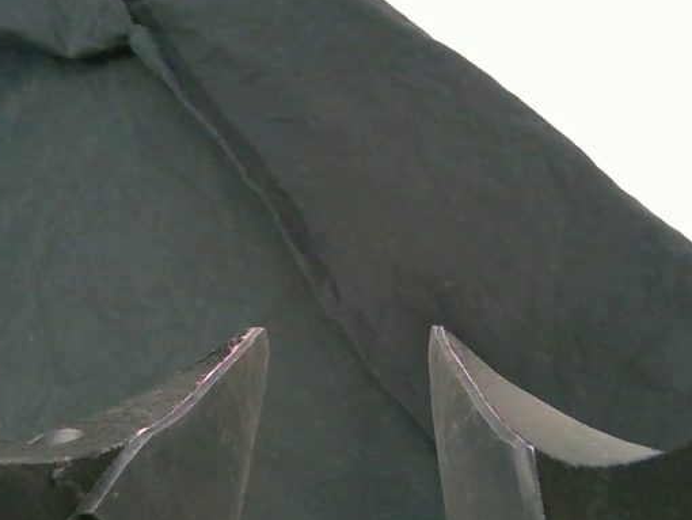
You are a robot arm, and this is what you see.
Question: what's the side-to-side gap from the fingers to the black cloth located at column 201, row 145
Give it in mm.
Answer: Approximately 95mm to the left.

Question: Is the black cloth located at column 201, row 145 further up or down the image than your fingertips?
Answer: In the image, the black cloth located at column 201, row 145 appears further up.

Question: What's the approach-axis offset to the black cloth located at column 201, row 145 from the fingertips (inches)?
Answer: Roughly 7.1in.

